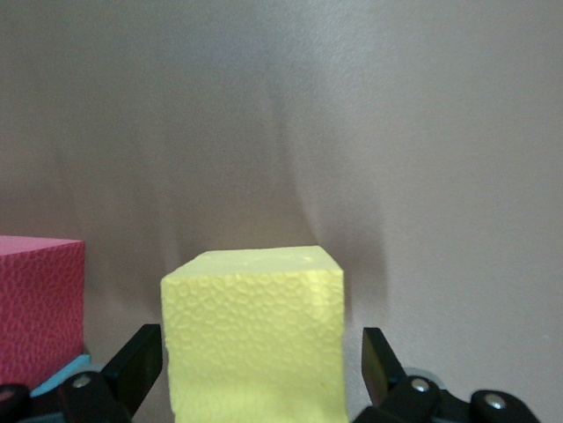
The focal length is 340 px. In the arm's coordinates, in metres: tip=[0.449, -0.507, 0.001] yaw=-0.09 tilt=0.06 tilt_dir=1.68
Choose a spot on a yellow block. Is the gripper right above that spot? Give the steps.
Yellow block: pixel (253, 335)
Where the gripper would land: (262, 344)
Offset right in the image ≈ 0.003 m
Offset up in the image ≈ 0.027 m
Image right, in the arm's axes = (cos(yaw), sin(yaw)) = (cos(-0.09), sin(-0.09)) = (0.996, -0.090)
Image up, in the arm's axes = (-sin(yaw), cos(yaw)) = (0.090, 0.996)
Move = offset right × image right + offset up × image up = 0.003 × (0.996, -0.090) + 0.027 × (0.090, 0.996) = (0.005, 0.027) m
Target = tip + move = (0.449, -0.507) + (0.005, 0.027) = (0.454, -0.480) m
Length of the move = √(0.005² + 0.027²) = 0.027 m
Lined up (within 0.02 m)? 0.027 ≥ 0.02, so no
